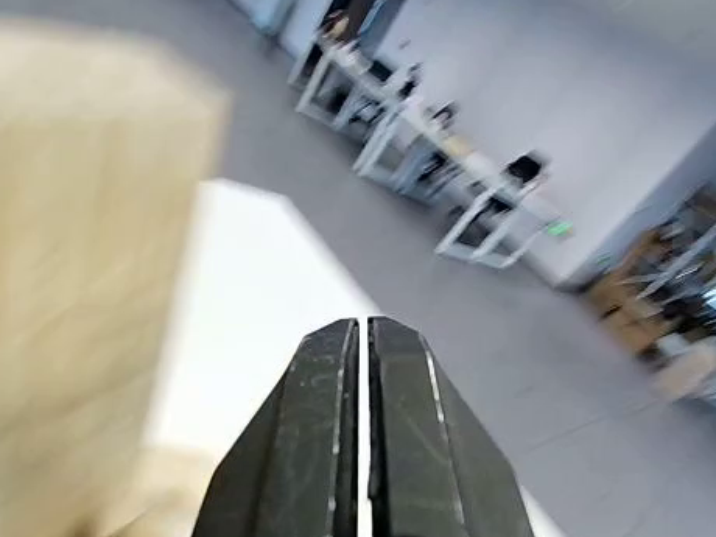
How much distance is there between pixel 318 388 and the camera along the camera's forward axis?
0.068 m

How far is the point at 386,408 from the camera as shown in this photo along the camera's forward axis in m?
0.063

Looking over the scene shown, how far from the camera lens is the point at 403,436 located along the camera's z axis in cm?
6.0

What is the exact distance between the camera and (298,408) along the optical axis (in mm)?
65

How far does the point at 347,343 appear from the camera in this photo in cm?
8.0

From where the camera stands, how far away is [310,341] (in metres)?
0.081
